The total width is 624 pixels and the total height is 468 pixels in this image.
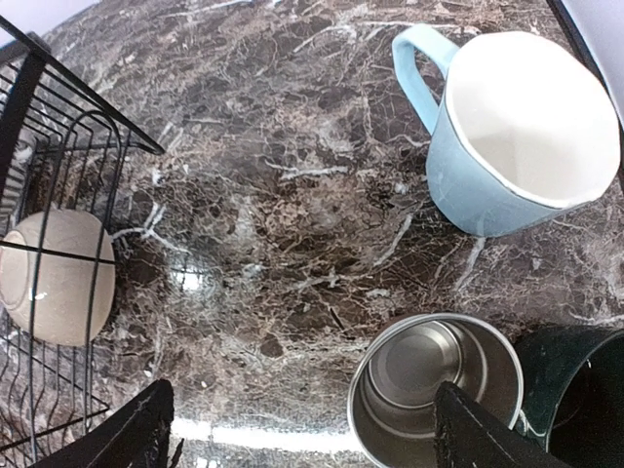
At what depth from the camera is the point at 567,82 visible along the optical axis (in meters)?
0.102

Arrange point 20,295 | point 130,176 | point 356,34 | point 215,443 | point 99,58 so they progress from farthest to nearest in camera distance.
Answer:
point 99,58 > point 130,176 > point 356,34 > point 215,443 > point 20,295

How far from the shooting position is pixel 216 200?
247 mm

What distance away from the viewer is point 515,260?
196 millimetres

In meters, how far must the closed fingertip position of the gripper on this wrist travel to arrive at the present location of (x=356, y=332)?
0.123

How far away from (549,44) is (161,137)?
11.34 inches

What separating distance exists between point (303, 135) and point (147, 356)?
0.213 metres

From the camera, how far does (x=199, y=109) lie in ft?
0.873

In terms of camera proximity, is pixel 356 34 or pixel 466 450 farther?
pixel 356 34

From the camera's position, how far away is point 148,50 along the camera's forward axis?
0.297 m

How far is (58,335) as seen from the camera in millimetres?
192

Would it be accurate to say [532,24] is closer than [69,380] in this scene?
Yes

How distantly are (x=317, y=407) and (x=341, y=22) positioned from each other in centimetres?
30.9

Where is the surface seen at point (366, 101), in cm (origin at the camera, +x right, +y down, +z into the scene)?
(4.7, -10.0, 23.6)

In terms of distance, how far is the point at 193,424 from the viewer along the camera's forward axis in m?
0.221

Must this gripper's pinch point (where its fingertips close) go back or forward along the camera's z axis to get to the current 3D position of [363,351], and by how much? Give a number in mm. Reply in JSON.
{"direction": "forward", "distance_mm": 114}

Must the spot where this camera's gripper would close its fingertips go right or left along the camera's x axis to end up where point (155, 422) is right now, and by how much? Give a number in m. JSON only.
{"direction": "left", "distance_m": 0.043}

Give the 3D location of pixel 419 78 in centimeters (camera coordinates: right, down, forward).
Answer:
(6.7, -9.0, 17.1)

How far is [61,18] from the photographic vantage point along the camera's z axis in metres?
0.372

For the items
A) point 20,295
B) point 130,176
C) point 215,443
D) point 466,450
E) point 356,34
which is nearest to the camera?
point 466,450

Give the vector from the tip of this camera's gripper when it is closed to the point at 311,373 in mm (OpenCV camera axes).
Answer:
(5, 41, 118)

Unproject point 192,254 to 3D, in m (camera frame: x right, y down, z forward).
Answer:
(-0.084, 0.015, 0.244)

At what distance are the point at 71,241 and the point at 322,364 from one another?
18.9cm

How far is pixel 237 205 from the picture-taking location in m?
0.243

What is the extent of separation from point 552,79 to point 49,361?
447 millimetres

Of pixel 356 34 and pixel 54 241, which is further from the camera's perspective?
pixel 356 34

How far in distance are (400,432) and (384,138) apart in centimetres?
19.2
